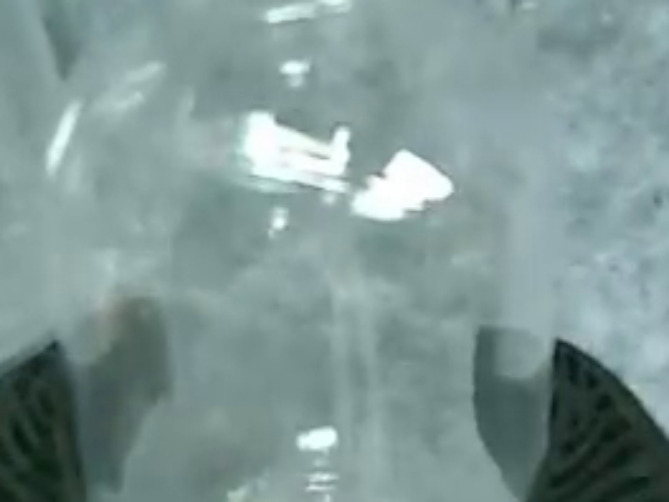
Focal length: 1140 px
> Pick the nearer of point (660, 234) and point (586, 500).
point (586, 500)
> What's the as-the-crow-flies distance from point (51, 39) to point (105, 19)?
0.7 centimetres
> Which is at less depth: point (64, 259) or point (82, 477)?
point (82, 477)
